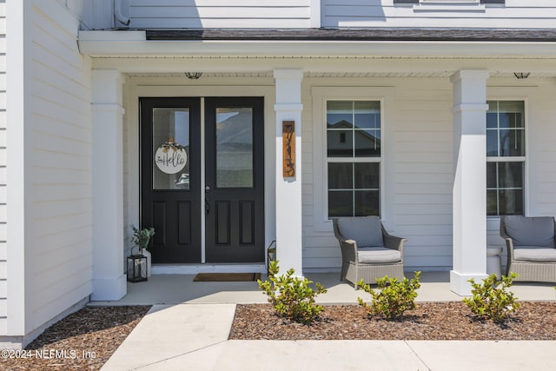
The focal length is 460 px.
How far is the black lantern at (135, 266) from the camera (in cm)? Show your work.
Endpoints: (137, 254), (137, 282)
True size ~ 36.5 cm
Apparent size = 282 - 254 = 28 px
Distance = focal length * true size / apparent size = 460 * 36.5 / 28 = 599.6 cm
